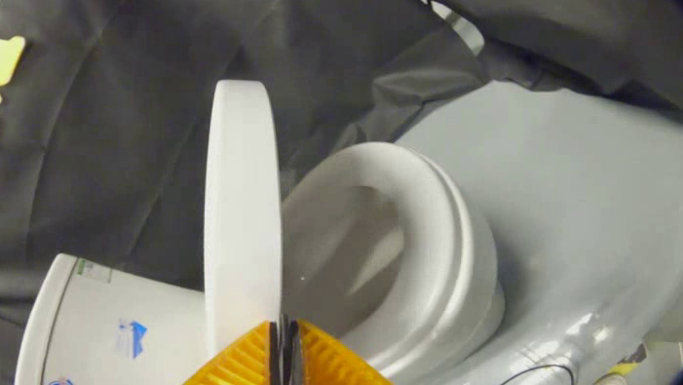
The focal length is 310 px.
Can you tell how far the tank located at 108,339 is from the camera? approximately 14.0 inches
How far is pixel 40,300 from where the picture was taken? approximately 12.1 inches
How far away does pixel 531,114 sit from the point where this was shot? approximately 23.8 inches
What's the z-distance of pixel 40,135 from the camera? approximately 23.2 inches
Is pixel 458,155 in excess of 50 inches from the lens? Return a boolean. false
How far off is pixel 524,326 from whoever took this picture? approximately 16.6 inches
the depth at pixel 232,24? approximately 28.9 inches
